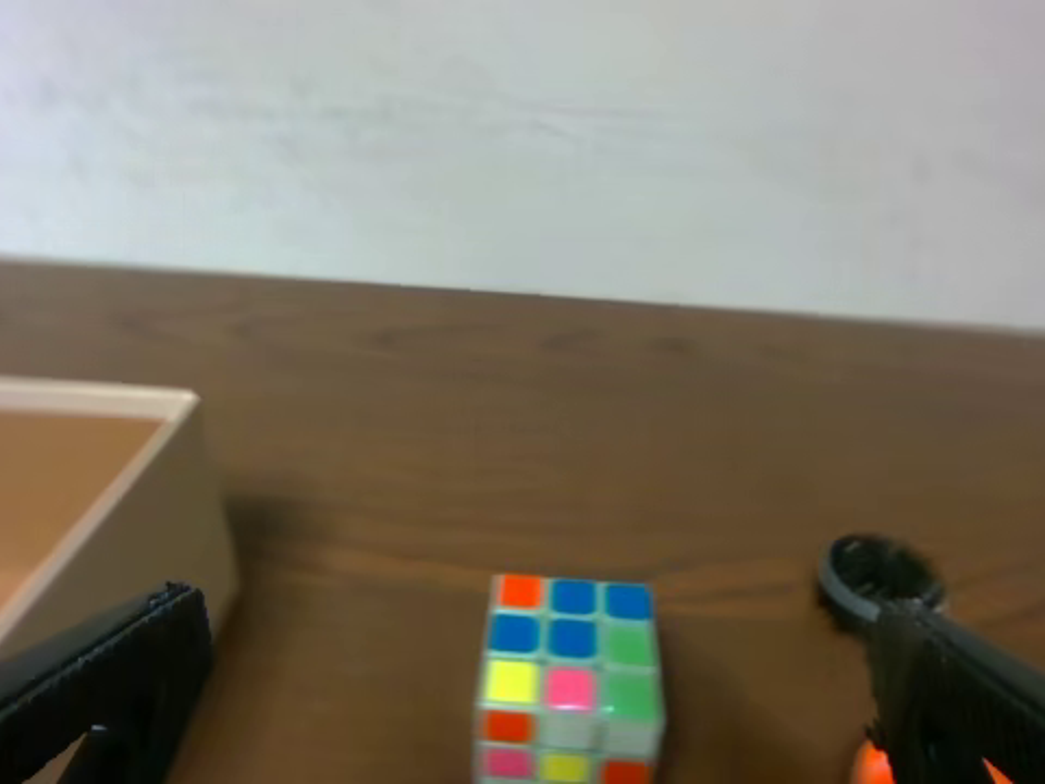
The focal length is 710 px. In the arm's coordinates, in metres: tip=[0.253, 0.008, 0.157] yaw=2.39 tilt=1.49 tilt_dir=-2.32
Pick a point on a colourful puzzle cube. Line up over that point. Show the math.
Colourful puzzle cube: pixel (571, 717)
Spot straight below the gripper: below the image
Error right in the image: about 0.011 m
Error up in the image: about 0.072 m
Image right, in the arm's axes = (cos(yaw), sin(yaw)) = (cos(2.39), sin(2.39)) = (-0.731, 0.683)
Image up, in the arm's axes = (-sin(yaw), cos(yaw)) = (-0.683, -0.731)
Move = error right * image right + error up * image up = 0.011 * (-0.731, 0.683) + 0.072 * (-0.683, -0.731) = (-0.057, -0.045) m
Target = tip + move = (0.253, 0.008) + (-0.057, -0.045) = (0.196, -0.037) m
Distance to move = sqrt((-0.057)^2 + (-0.045)^2) = 0.073 m
Lined up already (within 0.02 m)? 0.073 >= 0.02, so no
